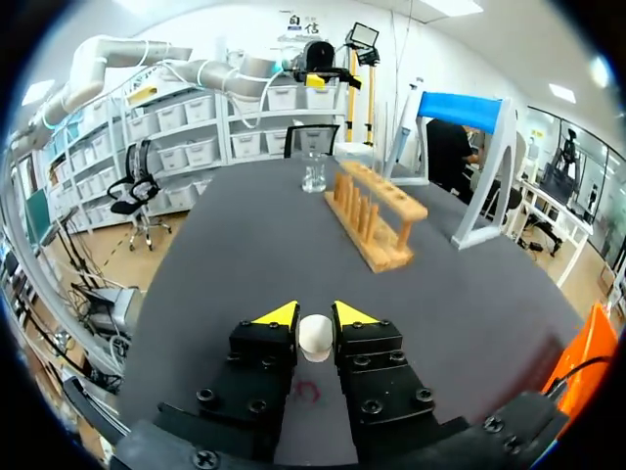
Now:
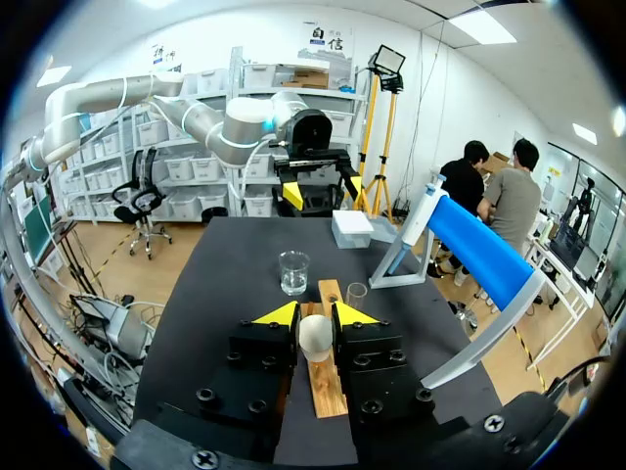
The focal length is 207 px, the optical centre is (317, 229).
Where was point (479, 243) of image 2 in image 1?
[459, 105]
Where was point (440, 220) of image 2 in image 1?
[427, 107]
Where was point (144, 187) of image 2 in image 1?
[139, 178]
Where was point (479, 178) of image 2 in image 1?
[461, 131]
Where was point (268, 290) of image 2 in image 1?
[290, 192]
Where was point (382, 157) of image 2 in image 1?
[368, 125]
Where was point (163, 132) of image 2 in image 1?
[154, 125]
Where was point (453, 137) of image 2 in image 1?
hidden
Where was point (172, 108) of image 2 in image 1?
[185, 68]
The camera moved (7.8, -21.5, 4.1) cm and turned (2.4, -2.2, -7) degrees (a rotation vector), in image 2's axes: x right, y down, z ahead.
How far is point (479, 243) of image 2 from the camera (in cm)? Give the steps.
Match in image 1: (459, 105)
Lens distortion: too large to triangulate
Depth by eye ≈ 23.3 cm
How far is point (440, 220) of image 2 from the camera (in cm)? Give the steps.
Match in image 1: (427, 107)
Lens distortion: too large to triangulate
Depth by eye ≈ 32.2 cm
